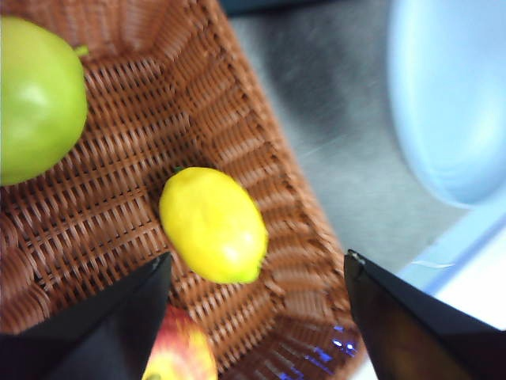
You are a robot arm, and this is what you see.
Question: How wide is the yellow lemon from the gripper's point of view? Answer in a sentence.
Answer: The physical width of the yellow lemon comes out to 5.6 centimeters.

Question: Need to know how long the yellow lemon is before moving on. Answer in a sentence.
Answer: The real-world length of the yellow lemon comes to approximately 8.0 centimeters.

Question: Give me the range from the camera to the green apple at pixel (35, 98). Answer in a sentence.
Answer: Along the camera's viewing axis, the green apple at pixel (35, 98) is 16.5 centimeters out.

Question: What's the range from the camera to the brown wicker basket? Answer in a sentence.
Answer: The camera is separated from the brown wicker basket by 24.4 centimeters.

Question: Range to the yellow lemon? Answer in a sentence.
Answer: From where the picture was taken, the yellow lemon is about 20.3 centimeters away.

